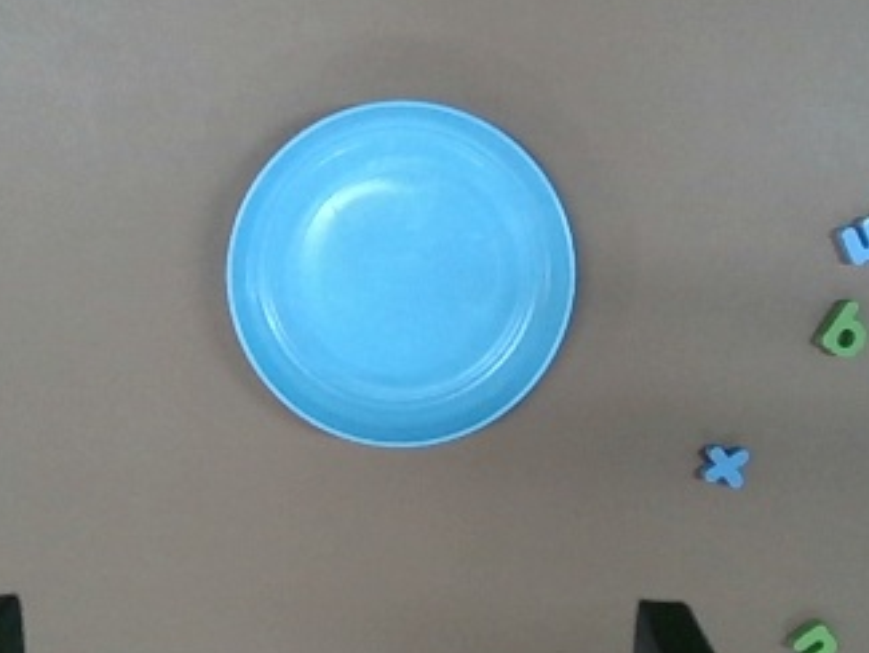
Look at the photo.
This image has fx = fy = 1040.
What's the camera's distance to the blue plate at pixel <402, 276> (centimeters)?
It's 61.5 centimeters away.
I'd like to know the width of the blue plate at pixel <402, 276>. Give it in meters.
0.201 meters
